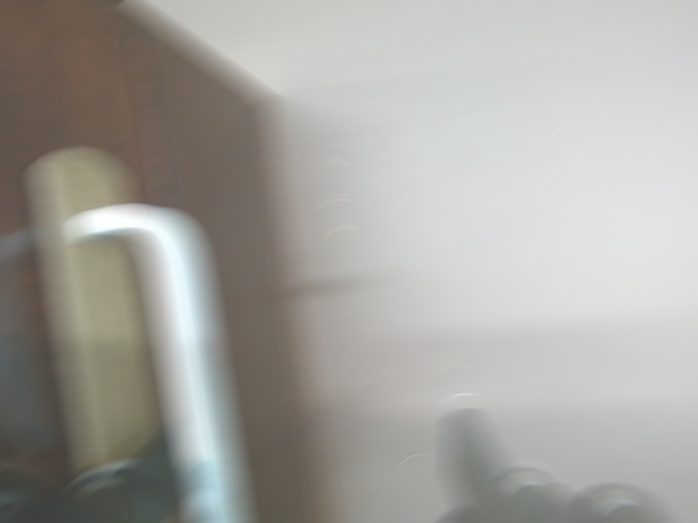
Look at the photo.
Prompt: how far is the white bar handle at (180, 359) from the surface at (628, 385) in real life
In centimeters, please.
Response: about 23.0 cm

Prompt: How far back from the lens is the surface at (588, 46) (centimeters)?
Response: about 22.7 cm

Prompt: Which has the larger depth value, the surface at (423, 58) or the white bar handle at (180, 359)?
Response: the surface at (423, 58)

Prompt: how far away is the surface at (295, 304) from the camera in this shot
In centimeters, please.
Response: about 27.3 cm

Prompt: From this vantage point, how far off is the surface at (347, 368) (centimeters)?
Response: about 27.1 cm

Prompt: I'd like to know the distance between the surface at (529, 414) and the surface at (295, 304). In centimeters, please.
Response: about 15.5 cm

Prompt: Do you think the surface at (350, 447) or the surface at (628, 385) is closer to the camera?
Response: the surface at (628, 385)

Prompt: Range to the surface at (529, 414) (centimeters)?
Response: about 24.2 cm

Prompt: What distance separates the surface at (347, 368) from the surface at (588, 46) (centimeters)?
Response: about 23.1 cm

